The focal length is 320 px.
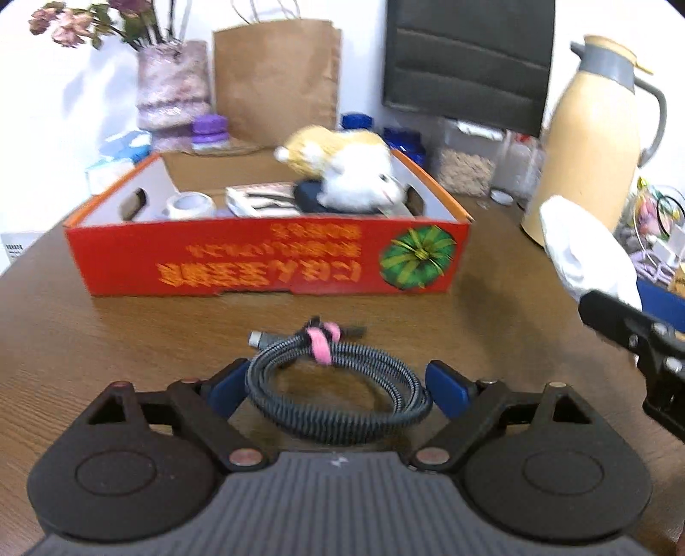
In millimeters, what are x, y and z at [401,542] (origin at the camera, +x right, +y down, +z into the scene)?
(9, 40, 37)

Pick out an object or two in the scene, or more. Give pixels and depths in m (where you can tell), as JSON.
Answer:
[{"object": "crumpled white paper cup", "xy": [587, 252], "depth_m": 0.127}, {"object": "red cardboard box", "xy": [266, 257], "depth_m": 0.222}, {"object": "coiled braided cable", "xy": [338, 385]}, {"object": "yellow thermos jug", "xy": [591, 141], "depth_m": 0.259}, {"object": "wooden tabletop", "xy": [492, 300], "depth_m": 0.267}]

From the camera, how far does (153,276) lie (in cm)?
22.0

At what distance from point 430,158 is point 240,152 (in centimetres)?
31.6

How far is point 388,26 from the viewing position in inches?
15.22

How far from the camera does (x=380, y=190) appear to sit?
0.242 m

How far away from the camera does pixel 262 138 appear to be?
18.47 inches

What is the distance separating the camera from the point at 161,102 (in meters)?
0.377

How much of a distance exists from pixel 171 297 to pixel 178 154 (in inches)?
9.42

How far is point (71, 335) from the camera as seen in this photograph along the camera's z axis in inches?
7.39

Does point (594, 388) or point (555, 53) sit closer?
point (594, 388)

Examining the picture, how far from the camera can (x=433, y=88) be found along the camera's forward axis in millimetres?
383

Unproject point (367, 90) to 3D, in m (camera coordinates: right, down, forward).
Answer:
(0.047, -0.343, 0.488)

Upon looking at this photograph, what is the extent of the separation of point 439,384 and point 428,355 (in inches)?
3.30

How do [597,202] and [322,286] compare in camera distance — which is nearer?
[322,286]

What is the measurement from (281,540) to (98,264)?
10.13 inches

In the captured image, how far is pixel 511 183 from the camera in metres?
0.570
